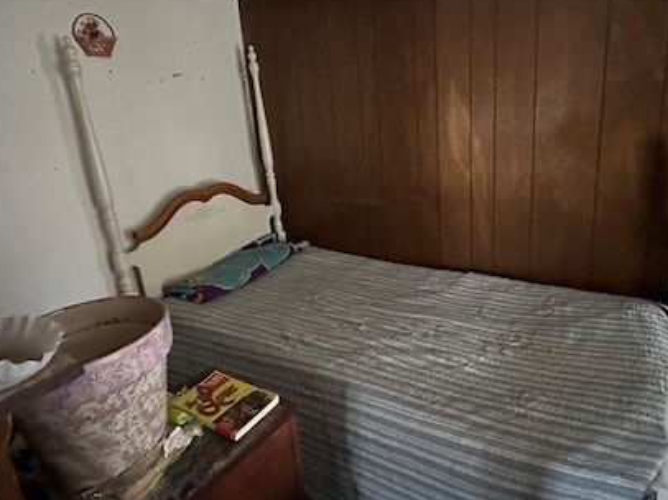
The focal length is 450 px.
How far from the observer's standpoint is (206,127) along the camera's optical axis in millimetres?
2235

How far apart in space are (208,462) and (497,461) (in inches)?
25.5

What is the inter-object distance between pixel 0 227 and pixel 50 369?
1312 mm

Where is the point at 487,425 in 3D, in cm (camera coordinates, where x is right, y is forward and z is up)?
(38, 115, -43)

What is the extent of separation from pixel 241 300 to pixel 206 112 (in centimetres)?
97

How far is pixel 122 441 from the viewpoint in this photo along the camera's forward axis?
811 millimetres

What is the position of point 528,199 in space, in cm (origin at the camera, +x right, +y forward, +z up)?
(82, 190, 22)

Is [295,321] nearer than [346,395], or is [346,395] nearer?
[346,395]

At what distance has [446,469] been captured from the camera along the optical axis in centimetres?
113

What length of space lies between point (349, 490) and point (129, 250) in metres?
1.30

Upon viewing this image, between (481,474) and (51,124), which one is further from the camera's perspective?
(51,124)

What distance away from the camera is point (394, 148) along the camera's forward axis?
2.16 metres

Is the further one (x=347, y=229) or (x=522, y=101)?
(x=347, y=229)

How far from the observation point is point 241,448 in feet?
2.98

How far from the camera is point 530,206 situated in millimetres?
1906

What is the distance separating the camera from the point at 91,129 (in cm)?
172

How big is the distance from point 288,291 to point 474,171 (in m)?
0.98

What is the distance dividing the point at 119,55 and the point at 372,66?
1.11m

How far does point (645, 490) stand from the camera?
0.93 meters

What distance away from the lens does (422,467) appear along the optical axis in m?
1.17

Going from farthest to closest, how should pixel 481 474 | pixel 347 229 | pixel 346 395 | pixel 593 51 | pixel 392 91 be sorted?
pixel 347 229 → pixel 392 91 → pixel 593 51 → pixel 346 395 → pixel 481 474

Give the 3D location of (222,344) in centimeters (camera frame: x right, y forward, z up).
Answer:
(-40, 164, -33)

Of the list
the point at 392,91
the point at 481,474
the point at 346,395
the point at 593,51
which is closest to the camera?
the point at 481,474
